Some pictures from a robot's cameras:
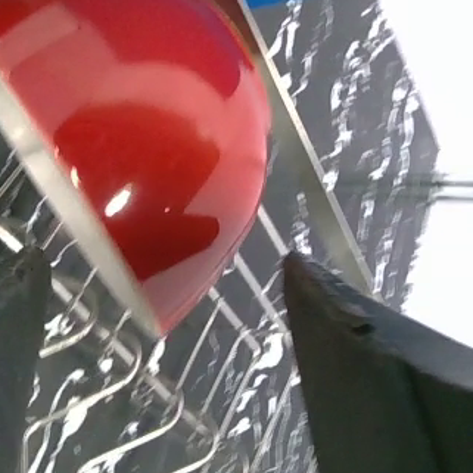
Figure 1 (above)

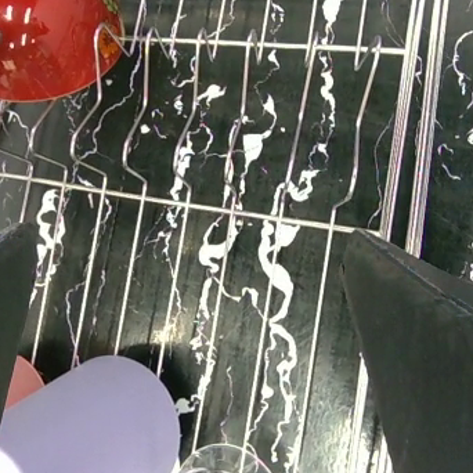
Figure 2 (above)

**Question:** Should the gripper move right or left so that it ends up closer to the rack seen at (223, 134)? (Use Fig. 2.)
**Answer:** right

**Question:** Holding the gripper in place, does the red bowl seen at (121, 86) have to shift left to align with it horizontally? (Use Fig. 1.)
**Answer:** No.

